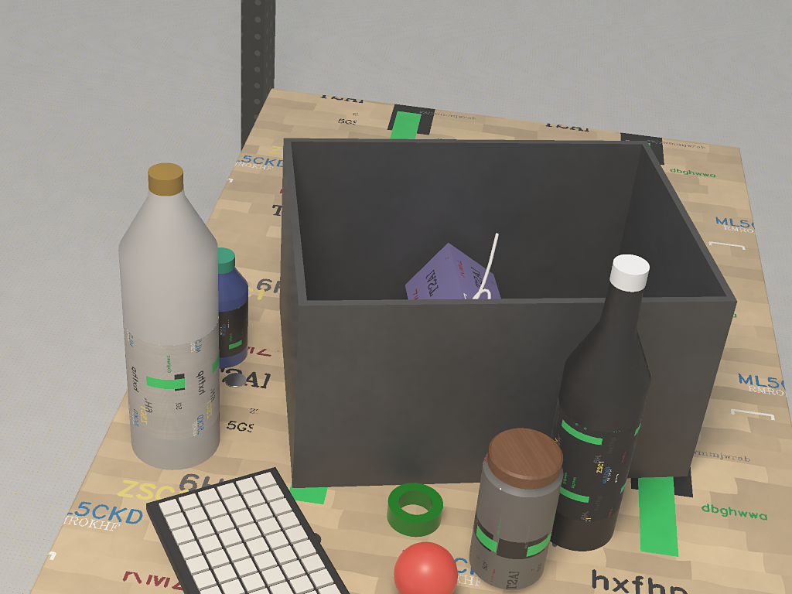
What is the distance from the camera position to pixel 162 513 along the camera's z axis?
3.829 feet

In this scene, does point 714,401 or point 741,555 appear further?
point 714,401

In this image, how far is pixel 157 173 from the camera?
42.70 inches

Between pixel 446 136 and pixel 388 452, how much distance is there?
72.9cm

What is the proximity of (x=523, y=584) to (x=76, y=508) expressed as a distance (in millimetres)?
421

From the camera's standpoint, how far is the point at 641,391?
108.7 cm

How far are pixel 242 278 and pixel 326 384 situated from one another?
0.747 feet

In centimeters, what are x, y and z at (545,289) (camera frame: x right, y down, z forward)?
(17.6, -0.9, 148.9)

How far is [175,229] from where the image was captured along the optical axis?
1.096 m

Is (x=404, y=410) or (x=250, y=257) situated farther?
(x=250, y=257)

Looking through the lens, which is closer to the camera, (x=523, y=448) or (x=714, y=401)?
(x=523, y=448)

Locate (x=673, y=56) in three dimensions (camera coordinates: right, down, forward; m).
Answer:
(0.942, -0.819, 4.291)

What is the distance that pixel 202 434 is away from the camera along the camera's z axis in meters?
1.224

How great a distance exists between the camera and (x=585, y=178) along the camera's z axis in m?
1.403

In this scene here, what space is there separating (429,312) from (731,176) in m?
0.830

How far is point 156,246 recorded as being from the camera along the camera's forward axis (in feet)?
3.594

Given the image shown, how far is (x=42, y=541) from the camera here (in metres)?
2.328
